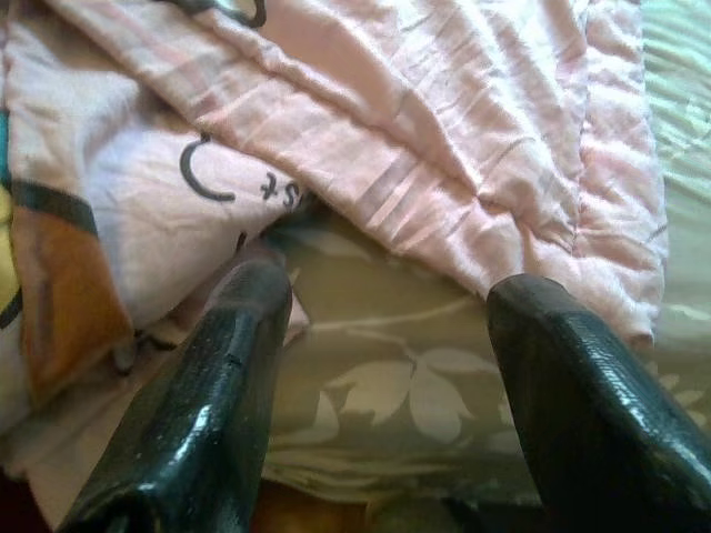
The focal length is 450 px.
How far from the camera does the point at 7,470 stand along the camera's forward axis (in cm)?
21.2

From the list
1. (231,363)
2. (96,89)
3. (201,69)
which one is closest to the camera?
(231,363)

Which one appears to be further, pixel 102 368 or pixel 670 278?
pixel 670 278

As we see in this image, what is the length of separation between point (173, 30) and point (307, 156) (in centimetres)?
9.8

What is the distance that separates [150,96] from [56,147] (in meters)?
0.059

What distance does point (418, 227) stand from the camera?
231 millimetres

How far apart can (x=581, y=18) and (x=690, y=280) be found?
7.86 inches

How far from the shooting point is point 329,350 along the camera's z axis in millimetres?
244

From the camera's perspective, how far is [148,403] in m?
0.059

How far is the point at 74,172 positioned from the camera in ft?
0.583

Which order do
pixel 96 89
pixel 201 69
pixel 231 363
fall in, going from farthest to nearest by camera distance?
pixel 201 69
pixel 96 89
pixel 231 363

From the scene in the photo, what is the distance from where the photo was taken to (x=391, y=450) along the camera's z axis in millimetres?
267

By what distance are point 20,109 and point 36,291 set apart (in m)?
0.078

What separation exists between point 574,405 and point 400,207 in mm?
176

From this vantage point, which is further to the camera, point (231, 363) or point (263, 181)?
point (263, 181)

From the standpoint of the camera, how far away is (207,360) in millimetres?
62

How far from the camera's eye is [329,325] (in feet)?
0.799

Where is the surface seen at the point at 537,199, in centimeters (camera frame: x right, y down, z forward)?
(9.7, -3.5, 23.8)

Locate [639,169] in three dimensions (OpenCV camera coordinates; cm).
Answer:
(16.6, -5.6, 25.9)

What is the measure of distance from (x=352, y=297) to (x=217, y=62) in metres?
0.144

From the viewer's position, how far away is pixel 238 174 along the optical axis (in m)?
0.215

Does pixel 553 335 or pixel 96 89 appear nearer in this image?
pixel 553 335

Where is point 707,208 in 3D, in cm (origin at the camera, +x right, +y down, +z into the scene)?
(20.5, -3.3, 25.7)
